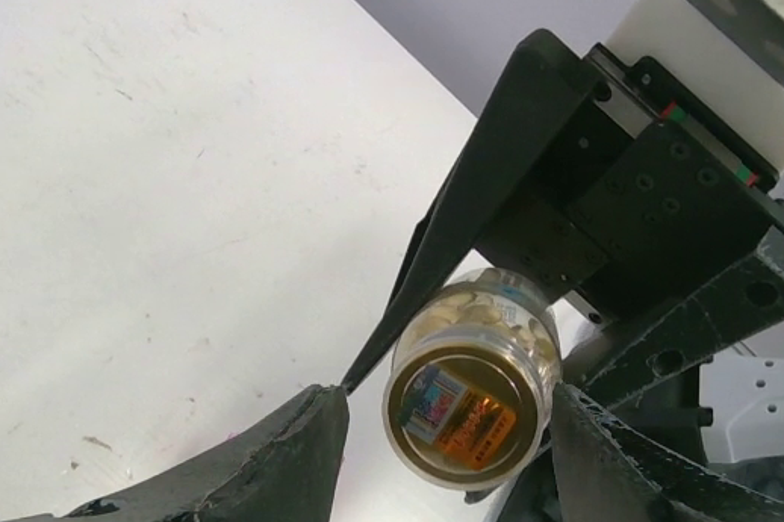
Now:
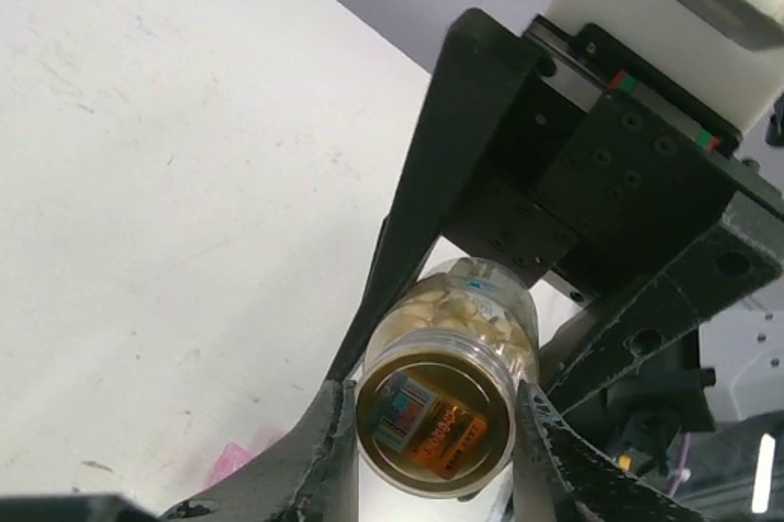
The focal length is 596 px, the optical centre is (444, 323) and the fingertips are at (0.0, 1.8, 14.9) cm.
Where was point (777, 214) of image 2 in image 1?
out of view
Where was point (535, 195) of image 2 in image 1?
[571, 214]
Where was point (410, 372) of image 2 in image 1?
[443, 365]
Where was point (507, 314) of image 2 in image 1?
[534, 322]
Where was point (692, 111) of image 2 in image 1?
[735, 147]
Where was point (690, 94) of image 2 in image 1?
[735, 132]
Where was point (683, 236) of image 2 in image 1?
[715, 264]
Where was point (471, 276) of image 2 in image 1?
[503, 283]
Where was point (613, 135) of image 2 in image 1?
[658, 162]
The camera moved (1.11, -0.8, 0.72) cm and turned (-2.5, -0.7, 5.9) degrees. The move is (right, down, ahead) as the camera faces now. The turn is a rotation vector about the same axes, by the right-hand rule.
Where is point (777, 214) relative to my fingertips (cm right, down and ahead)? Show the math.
Match in image 1: out of view, so can't triangulate
Depth ~ 14.2 cm
Right of the camera = (x - centre x) * depth / focal length = (777 - 444) * 14.2 / 596 = 7.9 cm
Down from the camera = (y - centre y) * depth / focal length = (214 - 323) * 14.2 / 596 = -2.6 cm
Offset = (right, down, depth) - fingertips = (7.9, -2.6, 14.2) - (0.0, 1.8, 14.9) = (7.9, -4.4, -0.7) cm
If I closed now, would that point be between the fingertips? no
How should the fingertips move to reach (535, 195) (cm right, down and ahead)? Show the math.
Match in image 1: (571, 214)
Lens distortion: small
With the camera's turn undone = (571, 214) rotated by (2.5, 0.7, -5.9) degrees = (566, 174)
Parallax in x = 566 - 535 = 31 px
Pixels from centre = 566 - 444 = 122 px
Depth = (focal length * move right - pixels from centre * move ahead) / parallax = (596 * 1.11 - 122 * 0.72) / 31 = (661.56 - 87.84) / 31 = 573.72 / 31 = 18.5 cm
Right of the camera = (x - centre x) * depth / focal length = (535 - 444) * 18.5 / 596 = 2.8 cm
Down from the camera = (y - centre y) * depth / focal length = (195 - 323) * 18.5 / 596 = -4.0 cm
Offset = (right, down, depth) - fingertips = (2.8, -4.0, 18.5) - (0.0, 1.8, 14.9) = (2.8, -5.8, 3.6) cm
If I closed now, would that point be between the fingertips? no
